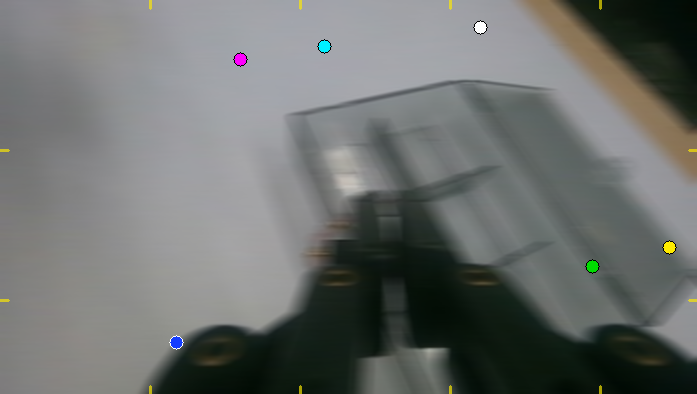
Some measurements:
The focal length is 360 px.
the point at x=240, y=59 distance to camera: 27.9 cm.
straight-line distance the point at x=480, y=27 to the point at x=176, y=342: 38.2 cm.
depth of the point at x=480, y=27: 36.6 cm.
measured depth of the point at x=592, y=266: 19.5 cm.
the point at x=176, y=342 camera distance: 17.8 cm.
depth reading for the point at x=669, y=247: 26.5 cm.
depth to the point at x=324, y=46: 30.6 cm.
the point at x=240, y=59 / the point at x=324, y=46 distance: 7.3 cm.
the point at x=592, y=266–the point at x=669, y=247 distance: 12.6 cm.
